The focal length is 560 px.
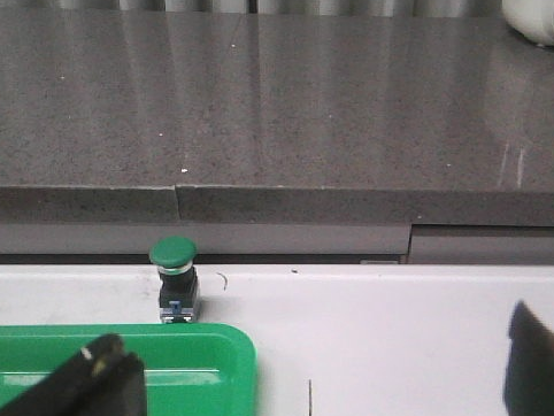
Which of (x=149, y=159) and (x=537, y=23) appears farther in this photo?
(x=537, y=23)

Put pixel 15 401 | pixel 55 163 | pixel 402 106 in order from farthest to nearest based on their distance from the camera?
pixel 402 106, pixel 55 163, pixel 15 401

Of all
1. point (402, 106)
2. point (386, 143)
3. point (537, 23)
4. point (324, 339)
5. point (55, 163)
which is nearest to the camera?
point (324, 339)

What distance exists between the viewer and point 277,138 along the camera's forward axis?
2.011 feet

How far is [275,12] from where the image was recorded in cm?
107.7

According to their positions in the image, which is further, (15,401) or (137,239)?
(137,239)

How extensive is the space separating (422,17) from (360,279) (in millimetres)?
670

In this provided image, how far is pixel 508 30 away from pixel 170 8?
61.3cm

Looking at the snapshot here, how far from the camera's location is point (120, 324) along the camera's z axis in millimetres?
465

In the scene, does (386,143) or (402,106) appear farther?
(402,106)

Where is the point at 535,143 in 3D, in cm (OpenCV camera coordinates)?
(28.0, -7.0, 60.3)

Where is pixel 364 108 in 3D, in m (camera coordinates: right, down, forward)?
(0.107, -0.121, 0.684)

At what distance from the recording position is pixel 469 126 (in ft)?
2.100

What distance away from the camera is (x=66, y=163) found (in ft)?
1.856

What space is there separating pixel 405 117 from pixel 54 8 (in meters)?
0.743

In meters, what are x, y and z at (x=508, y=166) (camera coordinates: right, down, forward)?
(0.233, -0.042, 0.560)

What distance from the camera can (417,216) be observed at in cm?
53.6

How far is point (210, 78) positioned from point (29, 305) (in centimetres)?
37.4

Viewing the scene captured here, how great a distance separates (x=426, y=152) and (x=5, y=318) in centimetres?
43.2

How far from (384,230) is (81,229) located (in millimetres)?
299

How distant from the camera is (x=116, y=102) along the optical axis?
0.694 metres

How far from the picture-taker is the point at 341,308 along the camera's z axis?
520 mm

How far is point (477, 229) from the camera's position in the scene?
55.7 cm
